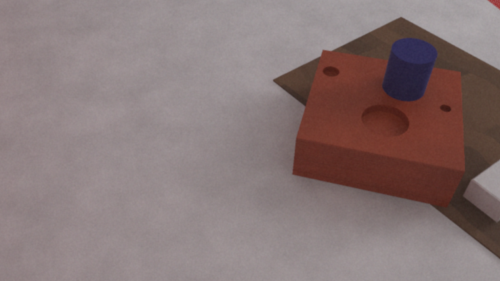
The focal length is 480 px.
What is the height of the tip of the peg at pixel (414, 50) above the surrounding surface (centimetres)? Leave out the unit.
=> 4.4
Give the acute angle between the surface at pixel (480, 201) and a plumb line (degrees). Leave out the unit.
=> 0
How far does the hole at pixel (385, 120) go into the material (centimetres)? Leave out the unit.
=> 0.8
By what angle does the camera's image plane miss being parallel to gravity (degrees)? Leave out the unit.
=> 46
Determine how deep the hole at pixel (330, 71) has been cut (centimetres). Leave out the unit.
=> 0.6
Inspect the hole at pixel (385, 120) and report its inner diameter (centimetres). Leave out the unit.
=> 4.3
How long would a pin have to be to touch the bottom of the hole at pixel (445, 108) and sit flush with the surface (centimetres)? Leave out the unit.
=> 0.6
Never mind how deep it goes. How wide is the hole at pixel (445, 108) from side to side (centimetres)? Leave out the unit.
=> 1.0
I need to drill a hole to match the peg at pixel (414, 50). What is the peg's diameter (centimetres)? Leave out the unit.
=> 4.1
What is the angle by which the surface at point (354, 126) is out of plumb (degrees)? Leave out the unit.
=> 90
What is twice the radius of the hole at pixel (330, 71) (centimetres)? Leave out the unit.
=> 1.7
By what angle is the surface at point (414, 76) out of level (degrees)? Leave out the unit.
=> 90
